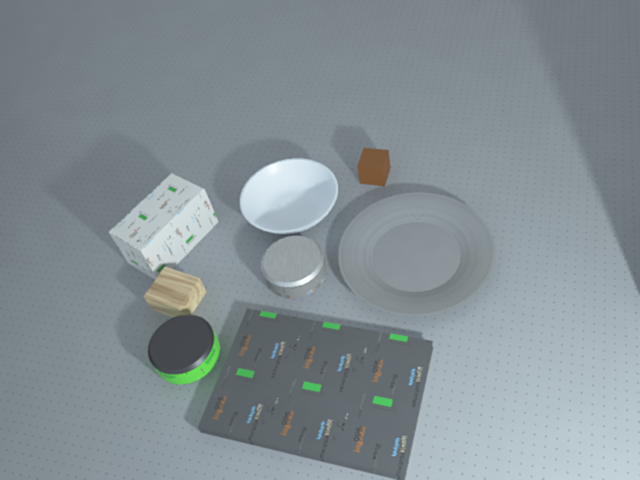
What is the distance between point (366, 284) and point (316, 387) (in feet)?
0.512

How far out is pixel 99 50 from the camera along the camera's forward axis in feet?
4.369

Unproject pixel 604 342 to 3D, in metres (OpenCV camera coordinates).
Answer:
(0.331, 0.119, 0.773)

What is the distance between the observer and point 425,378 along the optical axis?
0.778 m

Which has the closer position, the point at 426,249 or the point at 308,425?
the point at 308,425

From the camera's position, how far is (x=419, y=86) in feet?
3.641

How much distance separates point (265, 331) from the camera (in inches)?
32.94

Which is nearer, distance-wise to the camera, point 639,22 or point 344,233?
point 344,233

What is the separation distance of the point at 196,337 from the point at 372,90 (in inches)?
21.09

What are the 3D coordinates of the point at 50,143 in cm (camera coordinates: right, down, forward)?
(-47.3, -16.9, 116.8)

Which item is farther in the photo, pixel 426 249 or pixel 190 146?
pixel 190 146

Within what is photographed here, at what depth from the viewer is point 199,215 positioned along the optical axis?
945 millimetres

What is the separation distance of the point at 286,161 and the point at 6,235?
1.495 ft

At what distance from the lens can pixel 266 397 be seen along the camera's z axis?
2.556 feet

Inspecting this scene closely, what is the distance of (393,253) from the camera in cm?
89.6

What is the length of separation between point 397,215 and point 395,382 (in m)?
0.258

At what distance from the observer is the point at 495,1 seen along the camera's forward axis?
1.227m
